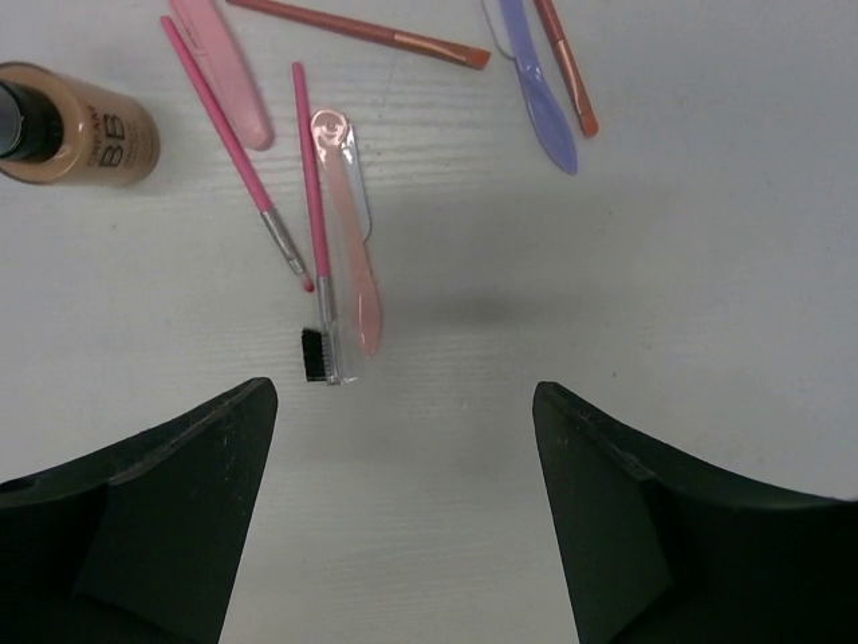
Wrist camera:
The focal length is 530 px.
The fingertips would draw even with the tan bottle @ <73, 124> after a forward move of seven centimetres.
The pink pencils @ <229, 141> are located thirteen centimetres from the end effector's fingertips.
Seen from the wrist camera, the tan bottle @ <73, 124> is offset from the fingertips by ten centimetres to the left.
